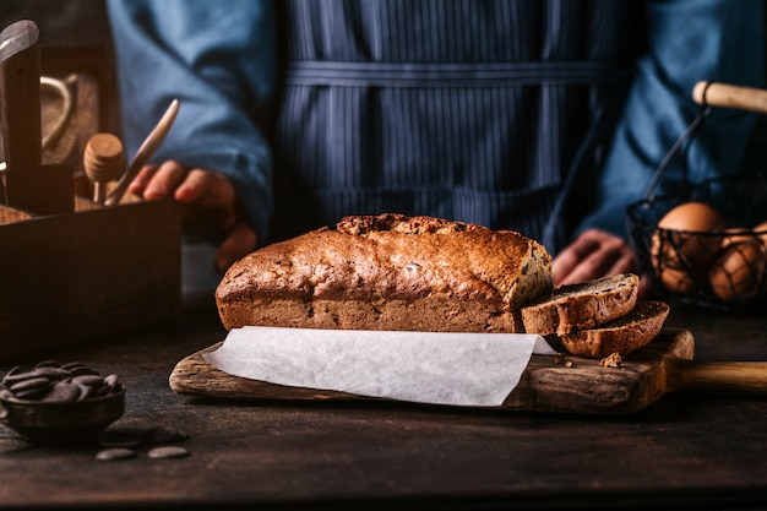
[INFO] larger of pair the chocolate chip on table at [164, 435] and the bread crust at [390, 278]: The bread crust.
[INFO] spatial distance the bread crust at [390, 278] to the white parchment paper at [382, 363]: 73mm.
